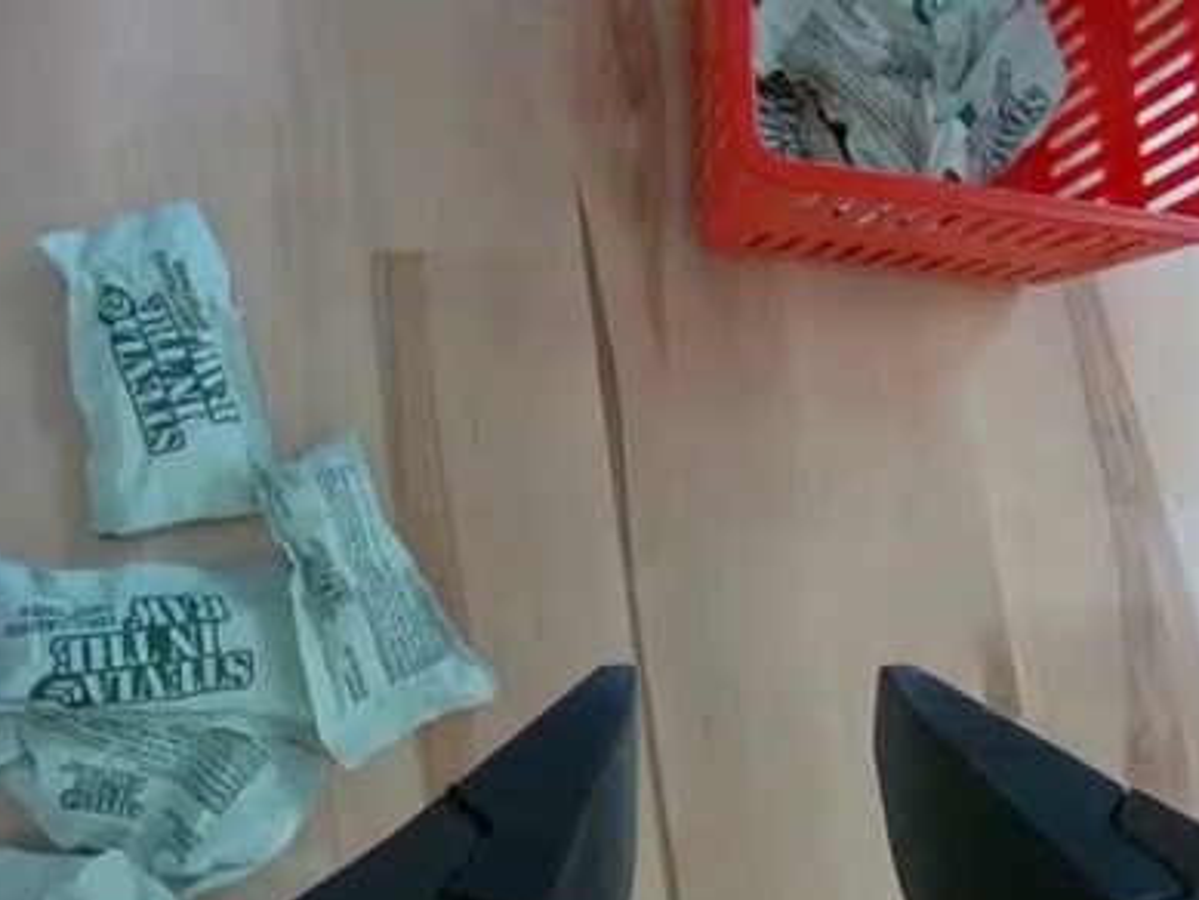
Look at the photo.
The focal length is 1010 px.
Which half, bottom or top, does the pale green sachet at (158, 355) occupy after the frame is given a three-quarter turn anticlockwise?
Top.

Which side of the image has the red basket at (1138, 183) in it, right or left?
Right.

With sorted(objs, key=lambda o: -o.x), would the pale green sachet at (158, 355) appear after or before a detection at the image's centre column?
After.

